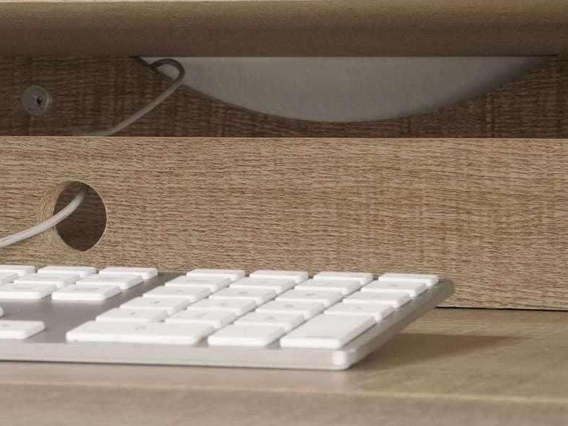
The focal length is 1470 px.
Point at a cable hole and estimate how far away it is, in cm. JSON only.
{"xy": [78, 221], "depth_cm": 54.3}
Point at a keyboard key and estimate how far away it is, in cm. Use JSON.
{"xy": [140, 332], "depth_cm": 34.8}
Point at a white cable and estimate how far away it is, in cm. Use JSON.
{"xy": [82, 190], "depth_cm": 48.1}
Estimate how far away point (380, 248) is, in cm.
44.2
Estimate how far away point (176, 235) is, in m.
0.456
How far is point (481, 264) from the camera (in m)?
0.436
